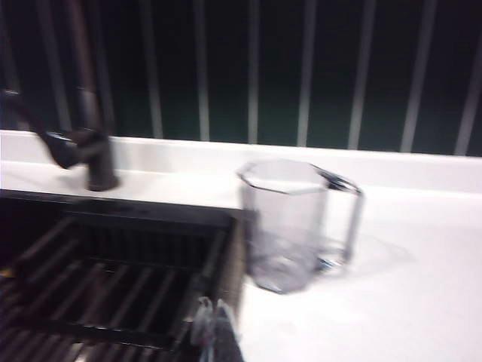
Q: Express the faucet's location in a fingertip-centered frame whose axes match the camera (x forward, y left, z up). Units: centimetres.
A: (35.4, 19.9, 8.3)
